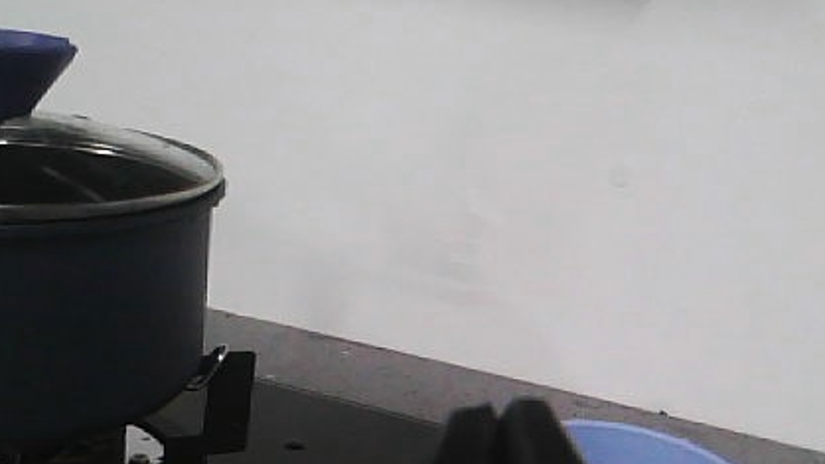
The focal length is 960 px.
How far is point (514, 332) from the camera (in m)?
0.620
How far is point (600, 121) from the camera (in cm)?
57.9
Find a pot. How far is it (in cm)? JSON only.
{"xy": [38, 241], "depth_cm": 31.1}
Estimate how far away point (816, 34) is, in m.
0.537
